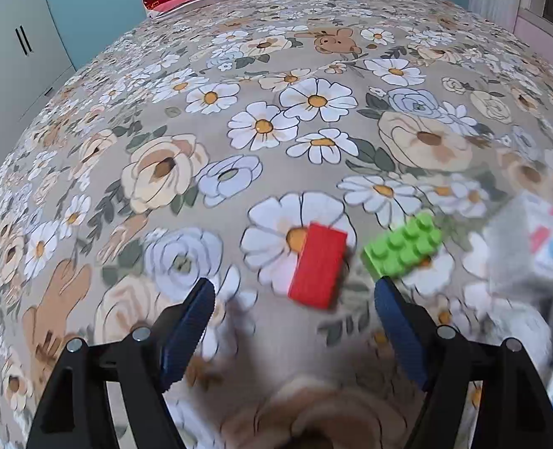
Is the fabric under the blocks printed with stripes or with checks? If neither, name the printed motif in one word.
Flowers
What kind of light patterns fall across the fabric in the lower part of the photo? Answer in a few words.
Small, bright dappled patches
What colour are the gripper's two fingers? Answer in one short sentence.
The gripper's fingers are black.
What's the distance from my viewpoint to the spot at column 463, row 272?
About 12.5 centimeters
